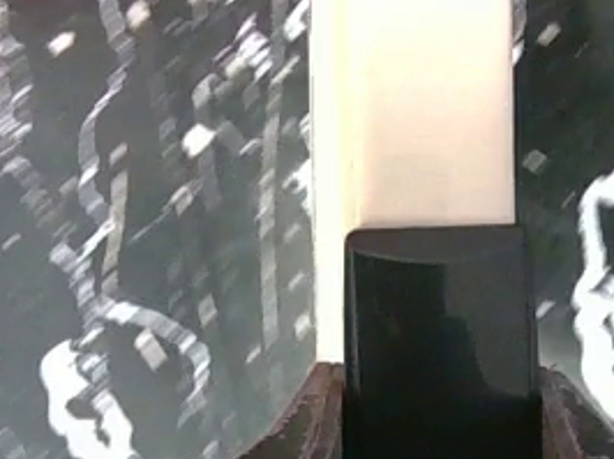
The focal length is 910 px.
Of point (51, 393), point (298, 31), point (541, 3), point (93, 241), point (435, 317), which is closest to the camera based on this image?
point (435, 317)

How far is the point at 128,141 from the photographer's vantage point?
0.26m

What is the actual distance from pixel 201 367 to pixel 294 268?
0.04m

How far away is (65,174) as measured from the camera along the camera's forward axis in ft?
0.90

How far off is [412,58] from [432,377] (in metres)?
0.04

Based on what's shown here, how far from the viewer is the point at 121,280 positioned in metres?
0.28

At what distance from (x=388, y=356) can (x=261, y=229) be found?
131mm

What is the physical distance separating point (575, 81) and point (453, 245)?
9.7 cm

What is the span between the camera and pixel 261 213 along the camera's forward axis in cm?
24.8

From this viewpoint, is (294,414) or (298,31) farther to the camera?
(298,31)

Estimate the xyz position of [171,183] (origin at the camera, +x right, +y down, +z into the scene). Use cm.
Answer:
(-3.6, -1.2, 25.9)

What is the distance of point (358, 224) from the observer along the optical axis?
4.92 inches

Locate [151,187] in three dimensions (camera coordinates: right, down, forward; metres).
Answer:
(-0.042, -0.011, 0.263)

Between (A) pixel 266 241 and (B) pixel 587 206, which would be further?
(A) pixel 266 241

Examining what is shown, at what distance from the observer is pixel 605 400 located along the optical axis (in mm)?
213

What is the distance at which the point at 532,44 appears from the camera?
0.673ft

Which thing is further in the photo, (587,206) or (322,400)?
(587,206)

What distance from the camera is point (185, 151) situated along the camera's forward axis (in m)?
0.26

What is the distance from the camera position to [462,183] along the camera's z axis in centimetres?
12.6

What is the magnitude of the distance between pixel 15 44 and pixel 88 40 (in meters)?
0.03

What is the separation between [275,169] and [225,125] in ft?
0.06

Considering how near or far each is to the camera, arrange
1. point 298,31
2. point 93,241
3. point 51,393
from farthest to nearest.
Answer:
point 51,393 → point 93,241 → point 298,31

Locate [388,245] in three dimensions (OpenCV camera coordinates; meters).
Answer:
(0.011, 0.002, 0.122)
